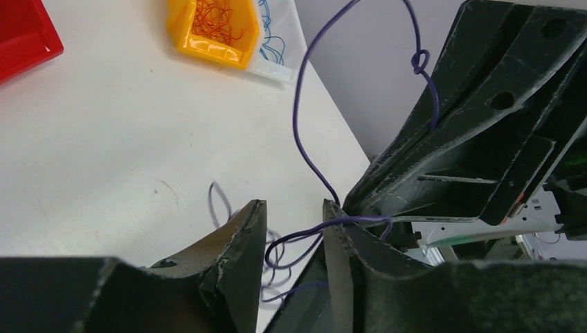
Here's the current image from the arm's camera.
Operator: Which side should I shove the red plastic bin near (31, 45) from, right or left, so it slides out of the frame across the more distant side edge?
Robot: Left.
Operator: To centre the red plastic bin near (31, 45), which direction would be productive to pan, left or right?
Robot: Left.
